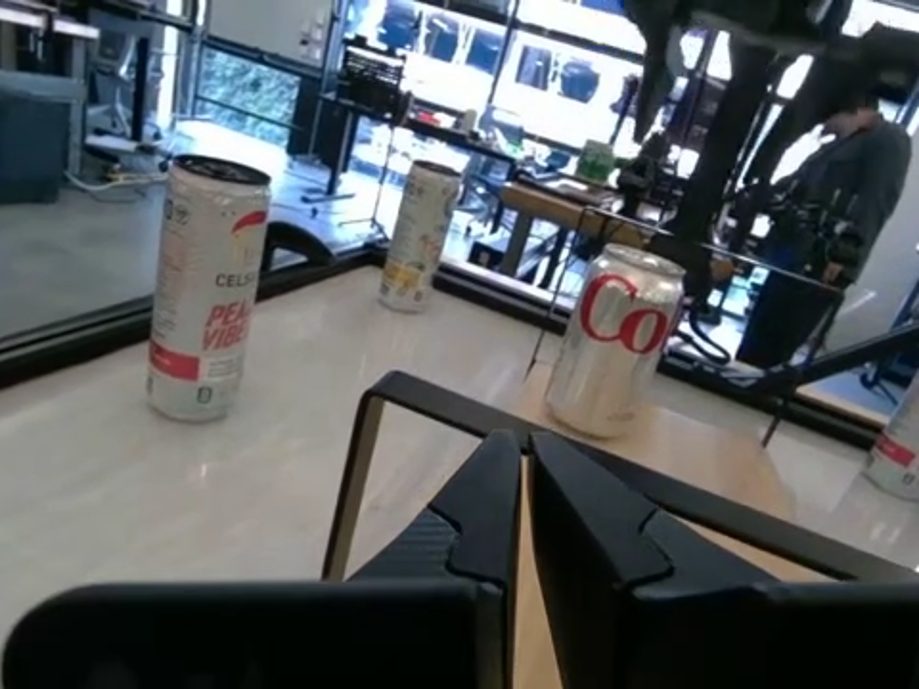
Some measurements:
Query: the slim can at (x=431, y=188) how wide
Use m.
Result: ~0.053 m
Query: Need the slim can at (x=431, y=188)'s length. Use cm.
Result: ~16.2 cm
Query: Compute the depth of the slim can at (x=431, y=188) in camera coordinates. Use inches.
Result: ~25.1 in
